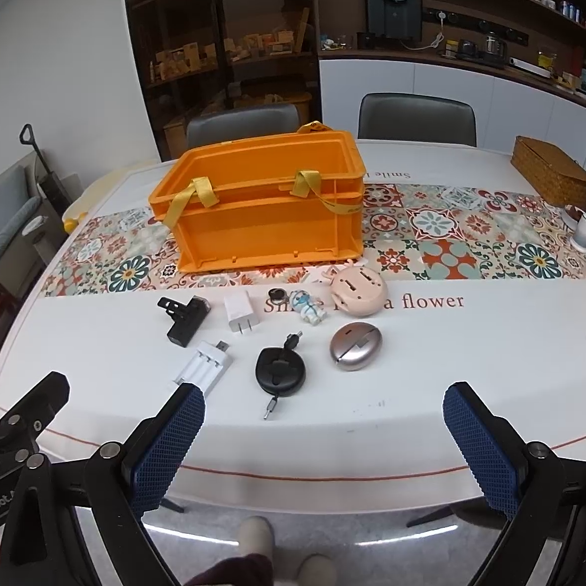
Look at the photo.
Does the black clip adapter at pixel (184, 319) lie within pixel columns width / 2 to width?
No.
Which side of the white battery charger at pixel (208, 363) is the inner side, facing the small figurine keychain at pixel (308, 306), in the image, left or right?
Right.
